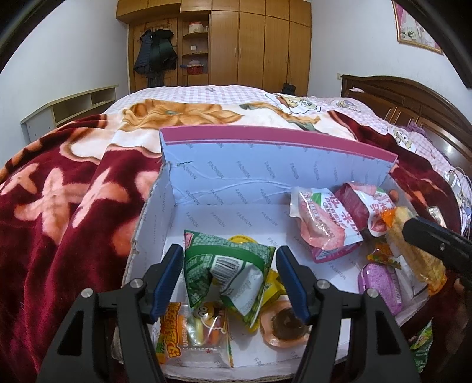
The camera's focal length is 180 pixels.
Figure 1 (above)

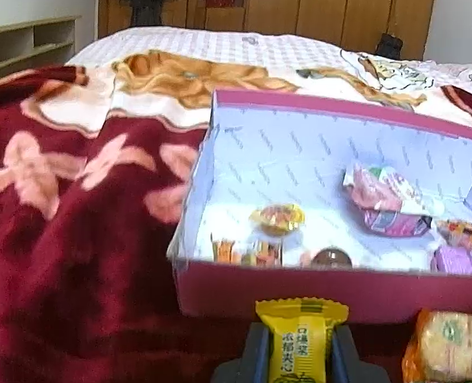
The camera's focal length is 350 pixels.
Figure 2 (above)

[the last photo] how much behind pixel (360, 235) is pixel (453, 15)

Approx. 193.6 centimeters.

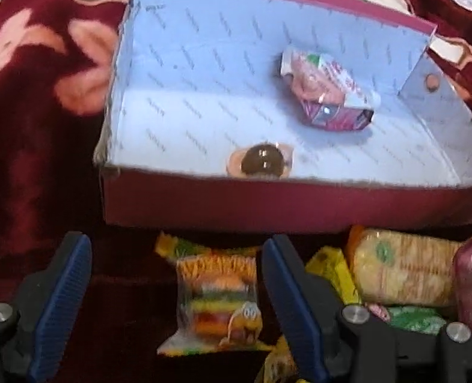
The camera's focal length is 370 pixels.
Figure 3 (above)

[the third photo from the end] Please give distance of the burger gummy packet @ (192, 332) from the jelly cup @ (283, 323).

Approx. 6.1 centimeters.

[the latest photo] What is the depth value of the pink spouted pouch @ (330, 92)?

Approx. 25.8 centimeters.

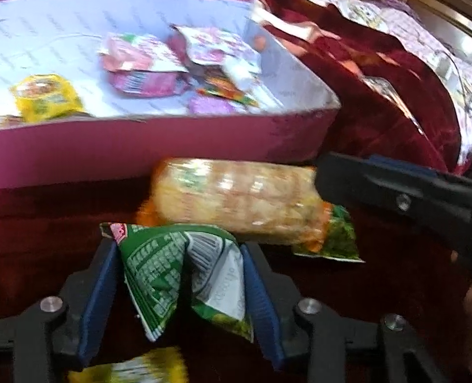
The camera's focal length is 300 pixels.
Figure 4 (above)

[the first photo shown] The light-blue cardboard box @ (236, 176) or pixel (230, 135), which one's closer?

Pixel (230, 135).

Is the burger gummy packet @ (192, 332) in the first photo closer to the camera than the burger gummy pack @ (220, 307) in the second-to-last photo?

Yes.

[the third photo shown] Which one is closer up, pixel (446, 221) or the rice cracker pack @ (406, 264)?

The rice cracker pack @ (406, 264).

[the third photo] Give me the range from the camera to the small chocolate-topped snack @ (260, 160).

Approx. 22.6 centimeters.

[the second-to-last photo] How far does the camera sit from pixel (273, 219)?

Approx. 19.2 centimeters.

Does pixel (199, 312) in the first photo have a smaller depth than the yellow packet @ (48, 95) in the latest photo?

Yes.

